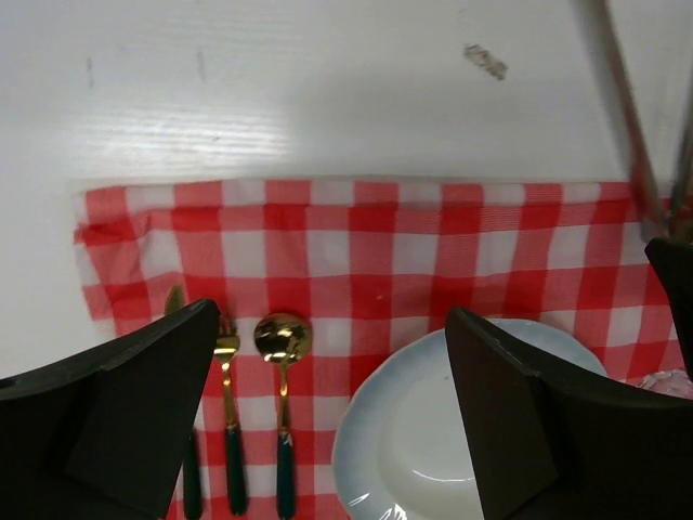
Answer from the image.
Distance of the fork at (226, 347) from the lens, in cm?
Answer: 29.5
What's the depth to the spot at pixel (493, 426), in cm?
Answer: 10.6
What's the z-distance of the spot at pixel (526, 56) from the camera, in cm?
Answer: 26.6
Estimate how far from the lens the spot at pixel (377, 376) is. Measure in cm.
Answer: 27.5
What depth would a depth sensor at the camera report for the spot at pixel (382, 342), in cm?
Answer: 30.5
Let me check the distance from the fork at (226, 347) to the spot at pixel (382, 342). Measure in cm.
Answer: 10.9
